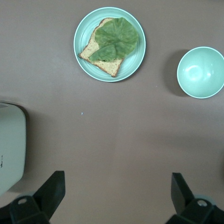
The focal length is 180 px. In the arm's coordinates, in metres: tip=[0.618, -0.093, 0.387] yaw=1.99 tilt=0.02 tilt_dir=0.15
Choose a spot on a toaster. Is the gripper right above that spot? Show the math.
Toaster: pixel (2, 144)
Where the gripper would land: (127, 121)
Error right in the picture ≈ -0.306 m
Error up in the picture ≈ -0.036 m
Picture right, in the arm's axes = (cos(yaw), sin(yaw)) = (cos(1.99), sin(1.99)) = (-0.407, 0.913)
Picture up, in the arm's axes = (-sin(yaw), cos(yaw)) = (-0.913, -0.407)
Move = error right × picture right + error up × picture up = -0.306 × (-0.407, 0.913) + (-0.036) × (-0.913, -0.407) = (0.157, -0.265) m
New position = tip + move = (0.618, -0.093) + (0.157, -0.265) = (0.775, -0.358) m
Length of the move = √(0.157² + (-0.265)²) = 0.308 m
Lined up (within 0.02 m)? 0.308 ≥ 0.02, so no
